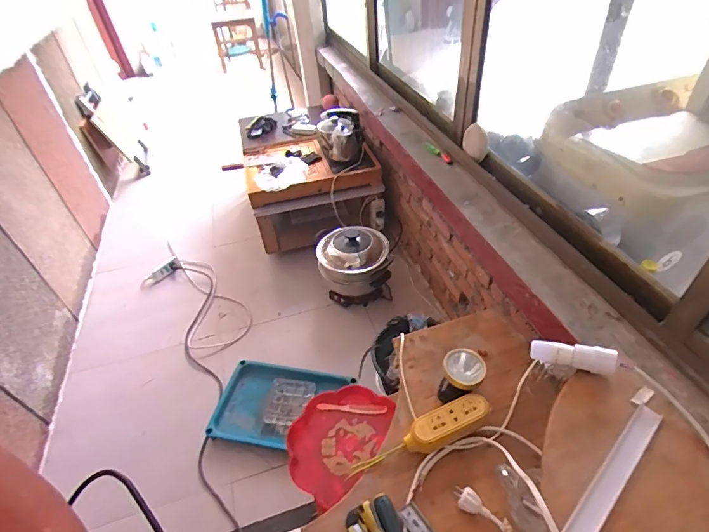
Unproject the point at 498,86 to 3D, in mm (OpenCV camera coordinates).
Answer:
(674, -843, 1887)

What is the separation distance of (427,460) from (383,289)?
0.90 m

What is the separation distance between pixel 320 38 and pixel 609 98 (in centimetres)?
160.8

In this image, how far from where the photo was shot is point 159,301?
71.15 inches

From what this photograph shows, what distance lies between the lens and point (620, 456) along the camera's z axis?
0.53 metres

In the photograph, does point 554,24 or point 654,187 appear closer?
point 654,187

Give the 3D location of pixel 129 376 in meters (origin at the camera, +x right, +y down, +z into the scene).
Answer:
(-0.825, 0.405, 1.473)

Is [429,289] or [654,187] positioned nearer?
[654,187]

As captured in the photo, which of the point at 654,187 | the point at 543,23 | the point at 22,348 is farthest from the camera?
the point at 543,23

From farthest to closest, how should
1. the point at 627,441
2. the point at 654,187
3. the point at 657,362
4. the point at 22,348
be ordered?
the point at 22,348 > the point at 654,187 > the point at 657,362 > the point at 627,441

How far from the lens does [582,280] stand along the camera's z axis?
865 mm

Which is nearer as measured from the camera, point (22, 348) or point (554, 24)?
point (22, 348)

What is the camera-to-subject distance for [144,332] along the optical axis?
172.1 cm

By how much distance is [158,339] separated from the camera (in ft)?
5.36

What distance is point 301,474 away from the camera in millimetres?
895

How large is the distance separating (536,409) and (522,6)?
5.434 ft

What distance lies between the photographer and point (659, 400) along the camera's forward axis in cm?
58.8

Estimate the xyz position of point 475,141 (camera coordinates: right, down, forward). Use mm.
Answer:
(351, -358, 1162)

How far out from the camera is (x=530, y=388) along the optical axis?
811 millimetres

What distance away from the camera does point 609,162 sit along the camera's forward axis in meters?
0.92

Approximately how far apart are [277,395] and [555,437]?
3.211 feet

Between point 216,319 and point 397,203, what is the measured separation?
2.968 ft

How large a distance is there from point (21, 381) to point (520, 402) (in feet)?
4.87
